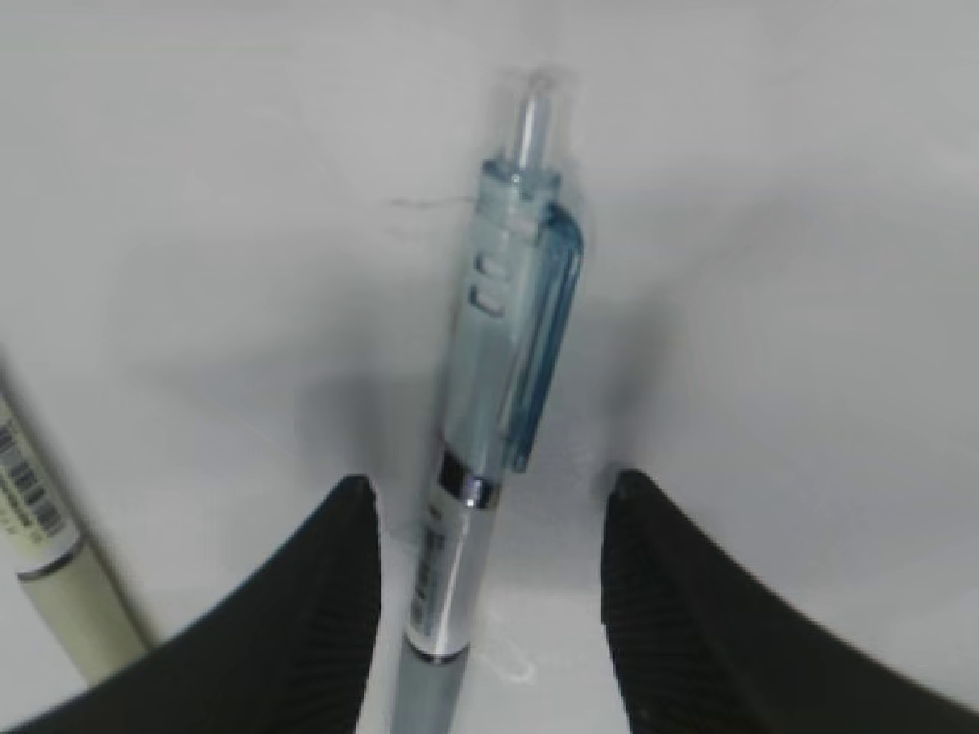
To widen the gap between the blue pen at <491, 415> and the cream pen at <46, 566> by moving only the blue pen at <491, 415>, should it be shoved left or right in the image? right
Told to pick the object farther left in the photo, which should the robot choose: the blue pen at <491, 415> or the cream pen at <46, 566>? the cream pen
